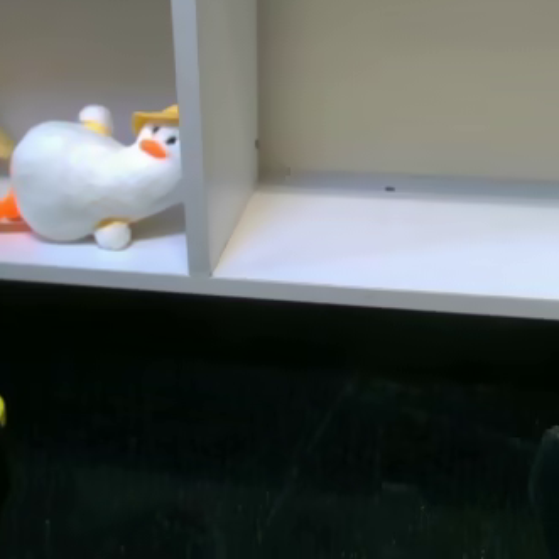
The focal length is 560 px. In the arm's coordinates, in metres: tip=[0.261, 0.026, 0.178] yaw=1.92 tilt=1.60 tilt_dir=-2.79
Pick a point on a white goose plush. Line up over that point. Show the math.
White goose plush: at (92, 184)
Spot straight below the gripper: below the picture
Offset right in the picture ≈ -0.114 m
Offset up in the picture ≈ 0.243 m
Picture right, in the arm's axes = (cos(yaw), sin(yaw)) = (cos(1.92), sin(1.92)) = (-0.342, 0.940)
Picture up, in the arm's axes = (-sin(yaw), cos(yaw)) = (-0.940, -0.342)
Move = offset right · picture right + offset up · picture up = -0.114 · (-0.342, 0.940) + 0.243 · (-0.940, -0.342) = (-0.189, -0.190) m
Goal = tip + move = (0.261, 0.026) + (-0.189, -0.190) = (0.072, -0.164) m
Length of the move = √((-0.189)² + (-0.190)²) = 0.268 m
Lined up already (within 0.02 m)? 0.268 ≥ 0.02, so no
